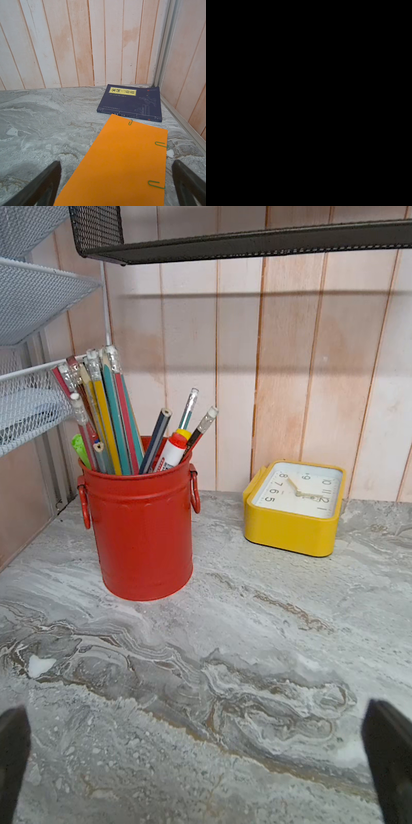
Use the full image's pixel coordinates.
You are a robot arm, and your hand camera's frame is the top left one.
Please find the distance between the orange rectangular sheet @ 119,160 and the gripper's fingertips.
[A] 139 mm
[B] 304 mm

A

